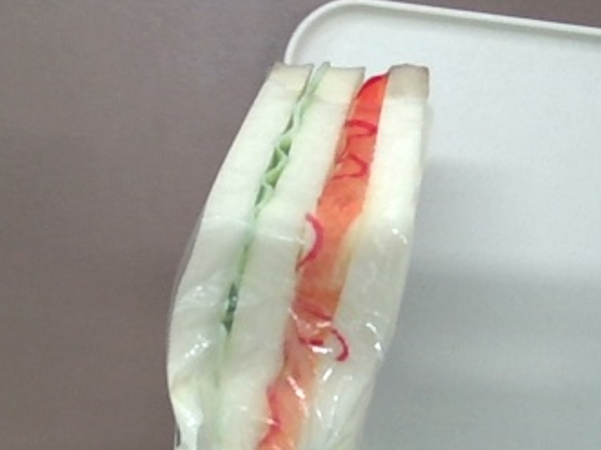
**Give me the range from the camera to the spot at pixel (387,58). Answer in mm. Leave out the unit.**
342

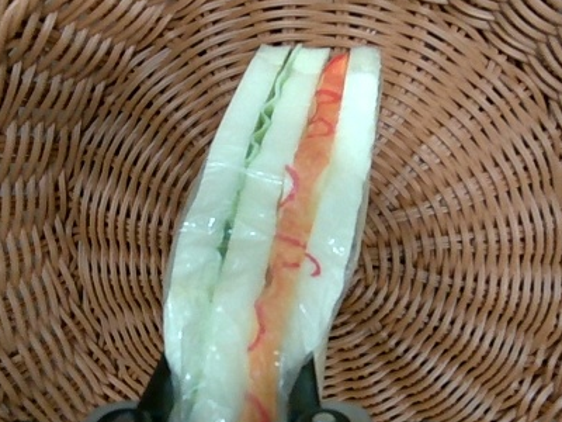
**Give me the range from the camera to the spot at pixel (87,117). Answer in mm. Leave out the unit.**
231

